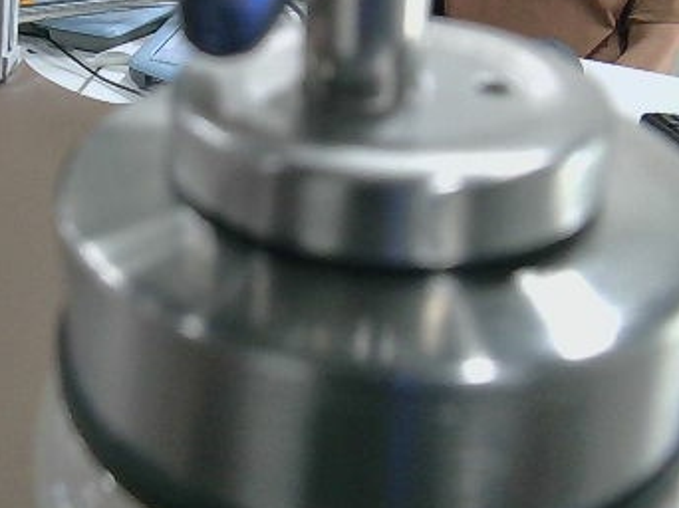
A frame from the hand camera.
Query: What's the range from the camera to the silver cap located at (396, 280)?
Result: 20.6 centimetres.
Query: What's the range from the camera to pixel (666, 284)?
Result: 28.0 centimetres.
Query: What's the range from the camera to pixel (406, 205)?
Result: 20.0 centimetres.
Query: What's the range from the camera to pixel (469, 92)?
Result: 23.9 centimetres.
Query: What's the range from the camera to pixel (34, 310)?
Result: 40.9 centimetres.
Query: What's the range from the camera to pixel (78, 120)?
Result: 58.2 centimetres.
